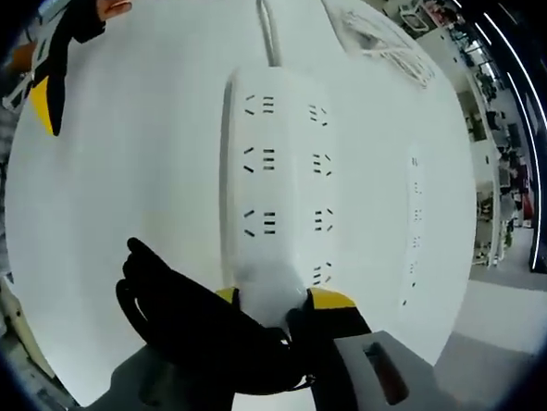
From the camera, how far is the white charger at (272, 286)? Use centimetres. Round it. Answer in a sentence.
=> The camera is 13 centimeters from the white charger at (272, 286).
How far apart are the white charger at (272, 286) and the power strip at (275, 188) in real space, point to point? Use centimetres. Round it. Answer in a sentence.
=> My estimate is 7 centimeters.
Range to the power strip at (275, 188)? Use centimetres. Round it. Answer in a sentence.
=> I'd say 14 centimeters.
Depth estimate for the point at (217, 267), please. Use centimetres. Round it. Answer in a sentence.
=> The point at (217, 267) sits about 15 centimeters away.
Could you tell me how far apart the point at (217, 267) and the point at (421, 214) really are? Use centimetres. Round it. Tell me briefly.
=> Somewhere around 31 centimeters.
